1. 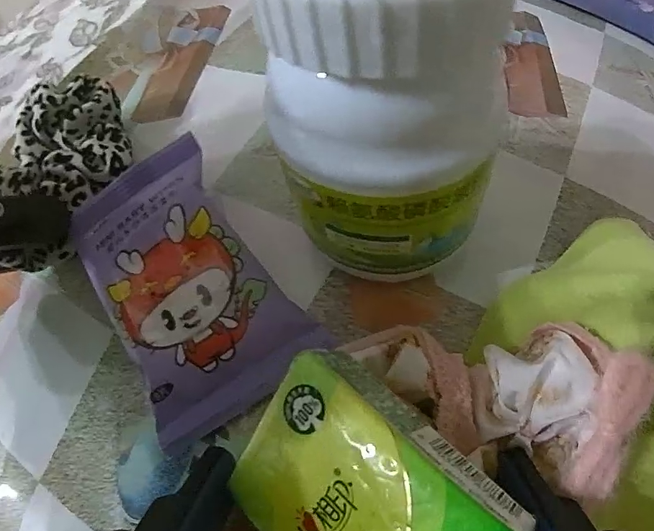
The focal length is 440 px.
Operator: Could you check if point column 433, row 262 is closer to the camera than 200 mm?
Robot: yes
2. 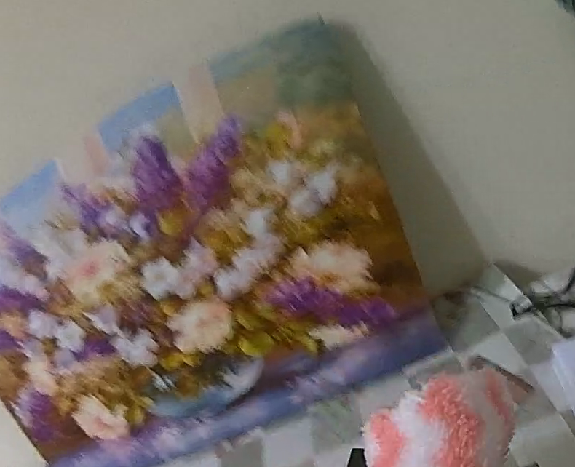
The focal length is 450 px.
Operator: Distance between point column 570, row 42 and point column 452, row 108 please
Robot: around 185 mm
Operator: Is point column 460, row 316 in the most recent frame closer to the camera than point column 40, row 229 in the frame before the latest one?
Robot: no
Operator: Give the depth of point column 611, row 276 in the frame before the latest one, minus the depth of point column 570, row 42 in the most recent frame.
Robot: -337 mm
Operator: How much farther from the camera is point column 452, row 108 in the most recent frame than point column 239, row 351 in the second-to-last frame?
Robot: 354 mm
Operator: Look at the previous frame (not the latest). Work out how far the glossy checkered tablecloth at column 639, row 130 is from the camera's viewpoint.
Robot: around 164 mm
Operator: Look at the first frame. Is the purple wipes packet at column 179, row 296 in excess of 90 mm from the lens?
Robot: yes
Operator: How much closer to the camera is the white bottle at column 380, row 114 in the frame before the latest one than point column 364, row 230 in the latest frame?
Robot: 387 mm
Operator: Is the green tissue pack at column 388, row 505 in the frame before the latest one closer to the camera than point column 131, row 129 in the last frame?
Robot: yes
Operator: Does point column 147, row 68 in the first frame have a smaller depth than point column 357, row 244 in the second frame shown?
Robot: yes
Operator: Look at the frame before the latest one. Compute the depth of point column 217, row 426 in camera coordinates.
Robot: around 129 mm
